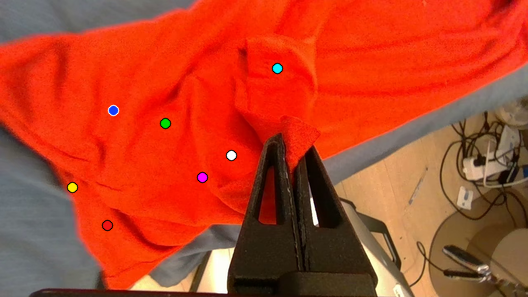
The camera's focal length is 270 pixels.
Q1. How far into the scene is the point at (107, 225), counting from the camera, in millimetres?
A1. 202 millimeters

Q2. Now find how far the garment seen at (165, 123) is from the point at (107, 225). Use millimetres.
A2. 88 millimeters

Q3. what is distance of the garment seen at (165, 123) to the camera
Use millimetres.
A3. 207 millimeters

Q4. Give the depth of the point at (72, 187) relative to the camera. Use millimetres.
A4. 197 millimeters

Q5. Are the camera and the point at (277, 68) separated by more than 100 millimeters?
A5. yes

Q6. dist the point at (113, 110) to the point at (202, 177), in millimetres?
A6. 82 millimeters

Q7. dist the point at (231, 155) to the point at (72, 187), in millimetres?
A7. 119 millimeters

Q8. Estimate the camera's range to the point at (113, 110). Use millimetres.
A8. 197 millimeters

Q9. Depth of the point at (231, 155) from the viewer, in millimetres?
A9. 212 millimeters

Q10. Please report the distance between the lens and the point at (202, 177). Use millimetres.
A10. 211 millimeters

